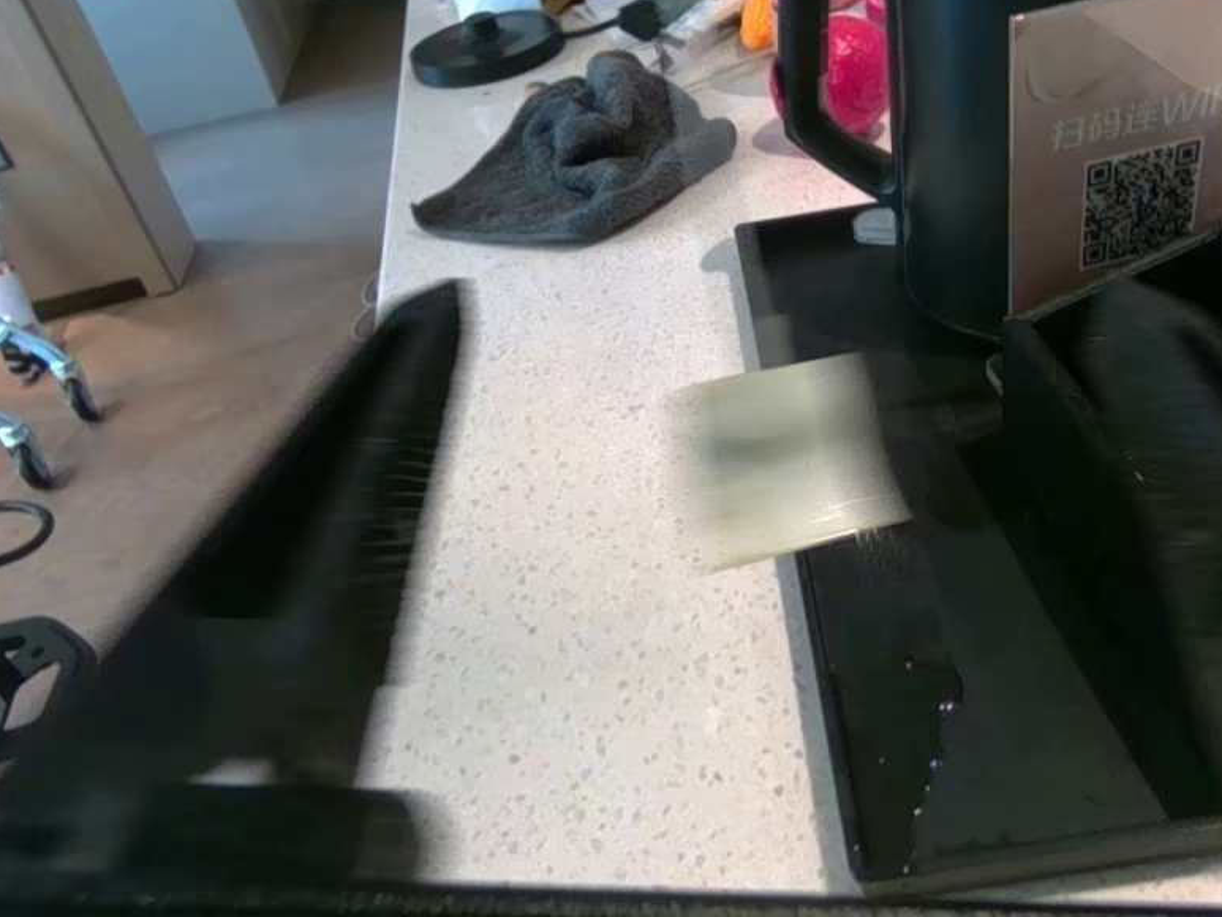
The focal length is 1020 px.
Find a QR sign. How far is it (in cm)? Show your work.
Pixel: (1140, 187)
Opposite edges: (1083, 217), (1198, 190)
Size in pixels = √((1198 − 1083)² + (217 − 190)²) = 118 px
True size ≈ 4.7 cm
Distance from the camera = focal length × true size ÷ size in pixels = 1020 × 4.7 ÷ 118 = 40.6 cm
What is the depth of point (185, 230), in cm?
256.0
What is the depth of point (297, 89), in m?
3.511
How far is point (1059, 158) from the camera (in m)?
0.379
